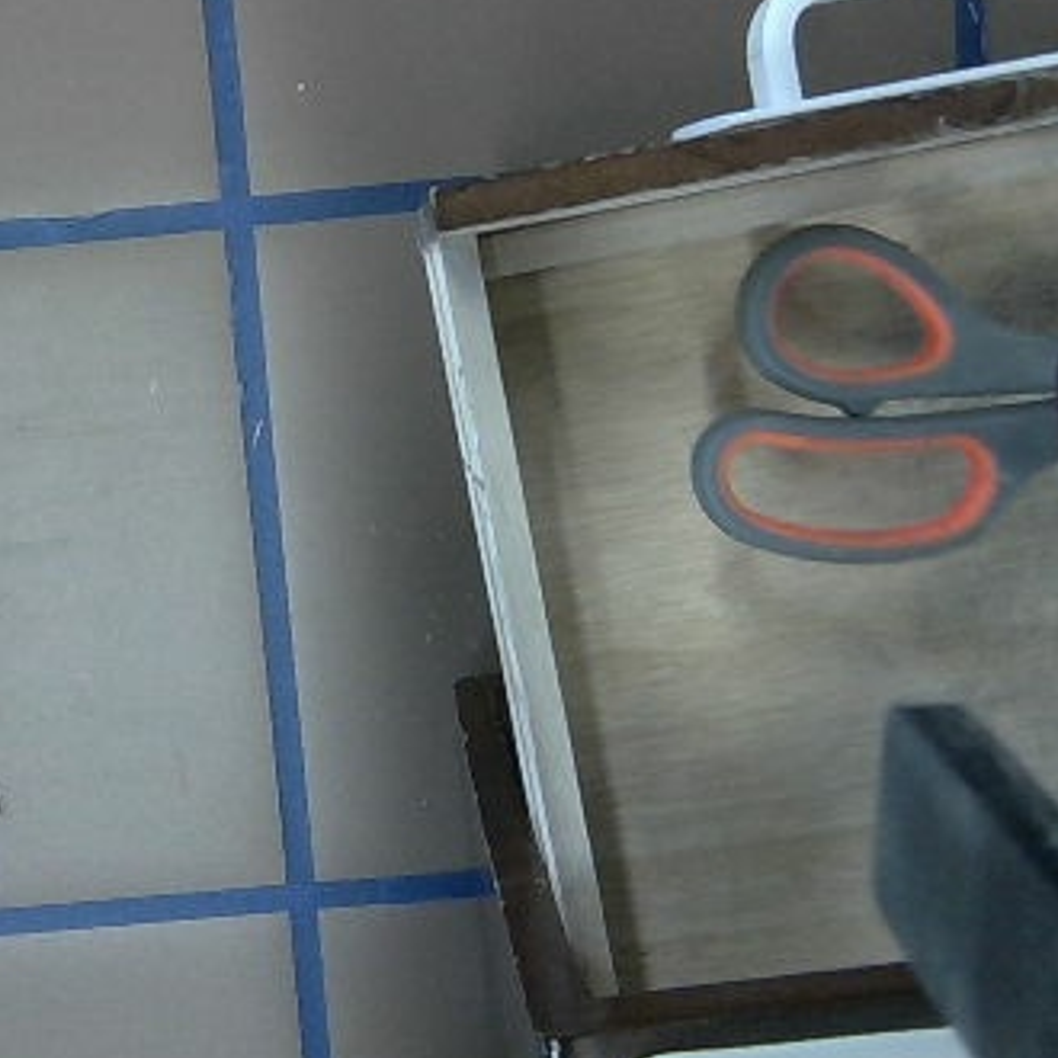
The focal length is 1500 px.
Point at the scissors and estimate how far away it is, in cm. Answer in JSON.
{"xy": [950, 466], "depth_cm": 37.4}
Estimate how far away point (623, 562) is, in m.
0.378
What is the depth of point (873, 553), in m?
0.376
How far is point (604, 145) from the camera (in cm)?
48.5
